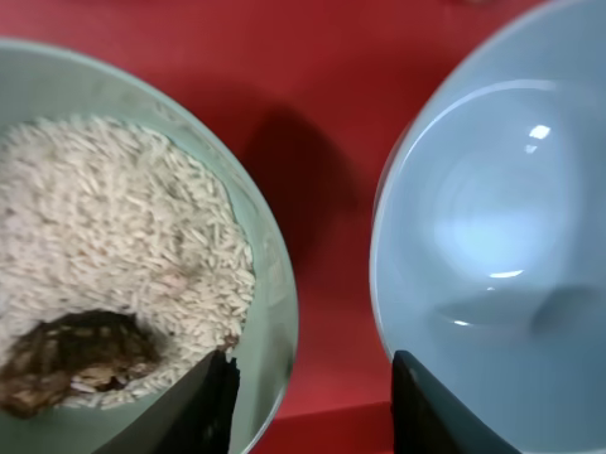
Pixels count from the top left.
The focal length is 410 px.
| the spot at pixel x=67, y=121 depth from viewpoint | 11.7 centimeters |
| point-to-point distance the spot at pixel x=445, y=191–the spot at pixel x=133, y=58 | 10.5 centimeters |
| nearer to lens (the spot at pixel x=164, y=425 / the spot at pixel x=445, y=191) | the spot at pixel x=164, y=425 |
